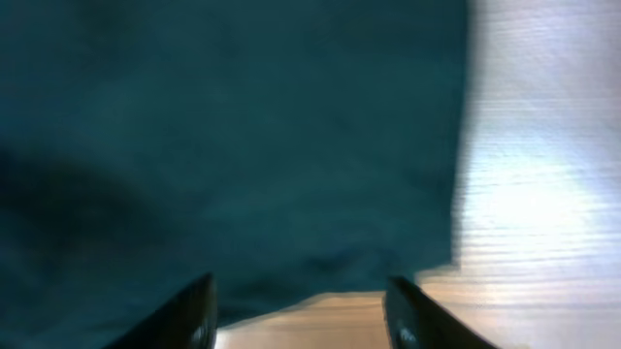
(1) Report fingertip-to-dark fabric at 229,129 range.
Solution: 0.133 meters
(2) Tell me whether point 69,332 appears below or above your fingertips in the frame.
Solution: below
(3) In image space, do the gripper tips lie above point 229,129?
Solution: no
